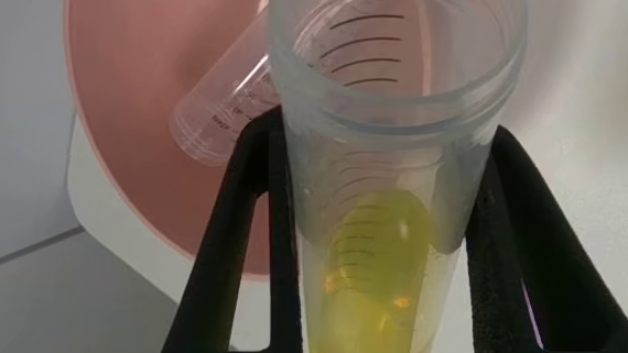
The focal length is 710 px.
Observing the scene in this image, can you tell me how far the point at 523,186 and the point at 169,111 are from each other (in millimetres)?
209

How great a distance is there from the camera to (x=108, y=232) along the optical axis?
0.402 meters

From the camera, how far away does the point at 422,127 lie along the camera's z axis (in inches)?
3.57

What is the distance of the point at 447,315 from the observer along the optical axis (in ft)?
0.982

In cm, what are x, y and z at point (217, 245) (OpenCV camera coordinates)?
(-1.3, 0.9, 9.8)

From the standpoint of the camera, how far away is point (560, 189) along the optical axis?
0.260 metres

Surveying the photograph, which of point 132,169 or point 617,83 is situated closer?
point 617,83

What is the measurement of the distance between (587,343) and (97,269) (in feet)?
1.443

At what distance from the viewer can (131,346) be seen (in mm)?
582

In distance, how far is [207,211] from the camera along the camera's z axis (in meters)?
0.274

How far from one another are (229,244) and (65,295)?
401 millimetres

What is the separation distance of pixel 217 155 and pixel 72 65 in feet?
0.210

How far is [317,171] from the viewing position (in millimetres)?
103

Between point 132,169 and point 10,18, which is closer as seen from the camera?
point 132,169

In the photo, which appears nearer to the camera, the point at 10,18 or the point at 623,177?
the point at 623,177

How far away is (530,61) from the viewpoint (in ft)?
0.831

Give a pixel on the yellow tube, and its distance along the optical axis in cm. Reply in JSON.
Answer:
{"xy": [382, 207], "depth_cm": 10.3}

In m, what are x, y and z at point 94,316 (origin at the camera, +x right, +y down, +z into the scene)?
(-0.156, 0.099, 0.507)
